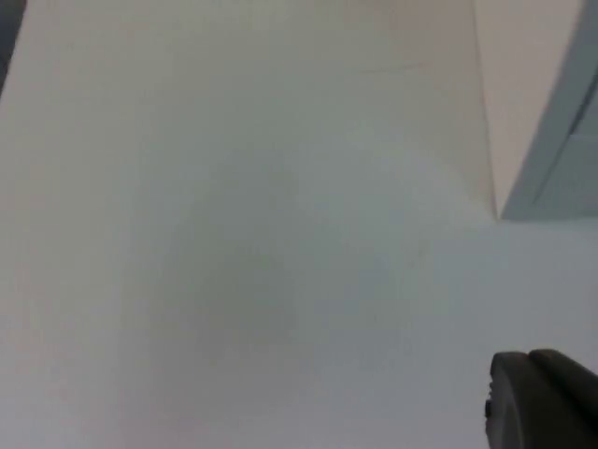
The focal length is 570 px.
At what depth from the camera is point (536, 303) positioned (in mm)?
354

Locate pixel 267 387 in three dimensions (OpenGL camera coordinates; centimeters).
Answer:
(-2.2, -9.4, -35.5)

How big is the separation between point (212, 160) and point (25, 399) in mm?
202

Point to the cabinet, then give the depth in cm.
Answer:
[561,140], 28.0 cm

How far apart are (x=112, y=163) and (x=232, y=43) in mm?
136

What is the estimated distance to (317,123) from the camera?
1.393 feet

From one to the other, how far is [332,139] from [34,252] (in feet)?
0.749

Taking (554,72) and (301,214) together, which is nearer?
(554,72)

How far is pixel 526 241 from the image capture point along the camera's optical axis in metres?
0.369

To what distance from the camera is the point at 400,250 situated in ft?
1.240

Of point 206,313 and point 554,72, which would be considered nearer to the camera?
point 554,72

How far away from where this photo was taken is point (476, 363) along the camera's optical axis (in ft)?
1.131

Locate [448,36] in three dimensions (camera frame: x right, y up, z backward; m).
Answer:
(0.110, 0.151, -0.438)

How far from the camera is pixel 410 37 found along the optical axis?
0.442 metres

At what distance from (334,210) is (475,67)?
0.151 meters

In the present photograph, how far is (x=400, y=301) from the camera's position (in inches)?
14.37

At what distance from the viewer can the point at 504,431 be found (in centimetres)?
11.1

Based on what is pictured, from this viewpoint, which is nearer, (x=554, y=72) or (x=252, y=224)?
(x=554, y=72)
